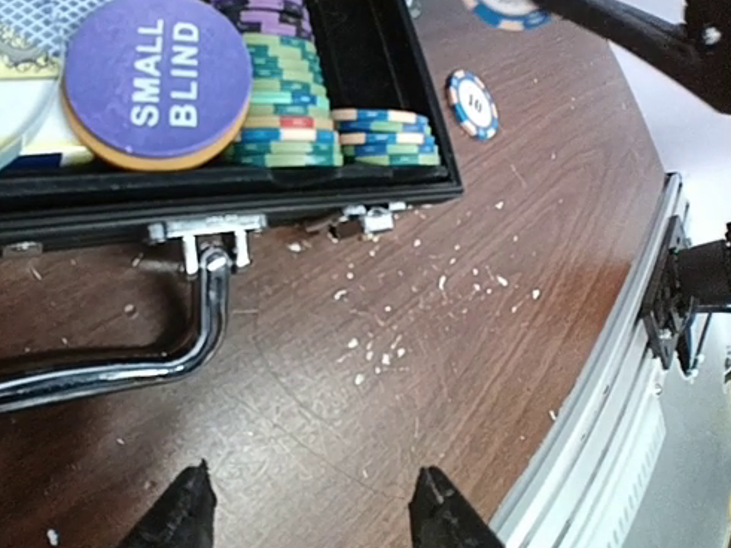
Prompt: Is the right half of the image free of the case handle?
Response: yes

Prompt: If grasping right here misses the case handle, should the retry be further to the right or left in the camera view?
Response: left

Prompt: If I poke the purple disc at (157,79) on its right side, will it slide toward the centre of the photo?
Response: no

